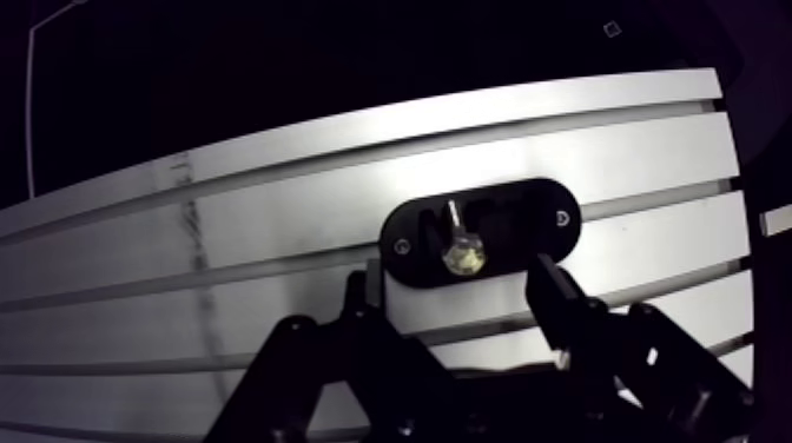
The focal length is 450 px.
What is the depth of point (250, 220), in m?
0.24
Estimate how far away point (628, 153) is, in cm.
22.1
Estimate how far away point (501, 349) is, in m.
0.23
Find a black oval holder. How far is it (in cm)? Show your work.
Location: (520, 224)
Edge pixels: (380, 250), (581, 216)
Apparent size = √((581 − 380)² + (250 − 216)²) = 204 px
Actual size ≈ 10.3 cm
Distance = focal length × actual size / apparent size = 450 × 10.3 / 204 = 22.7 cm
